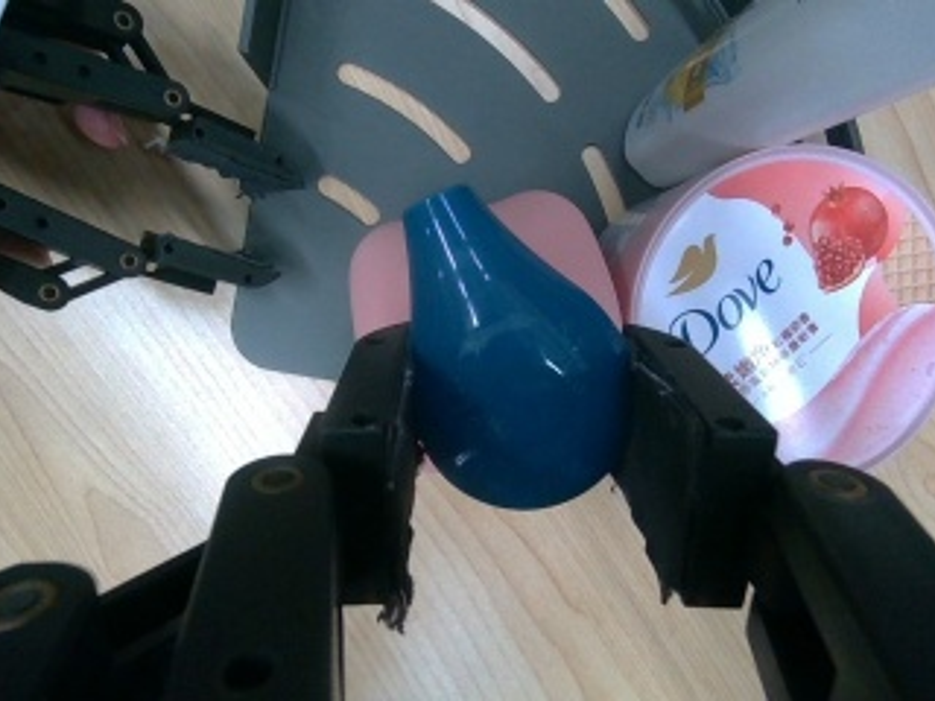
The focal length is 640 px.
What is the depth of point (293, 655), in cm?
4.9
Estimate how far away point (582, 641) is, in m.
0.256
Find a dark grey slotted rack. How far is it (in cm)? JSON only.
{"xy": [422, 59], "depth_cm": 22.8}
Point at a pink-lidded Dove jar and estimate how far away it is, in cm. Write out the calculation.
Location: (784, 308)
Edges: (690, 182), (933, 401)
Span in the image = √((933 − 690)² + (401 − 182)²) = 327 px
True span ≈ 9.4 cm
Depth = focal length × true span ÷ span in the image = 640 × 9.4 ÷ 327 = 18.4 cm
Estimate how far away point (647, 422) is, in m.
0.093
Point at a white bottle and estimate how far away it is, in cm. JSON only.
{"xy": [834, 71], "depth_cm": 12.6}
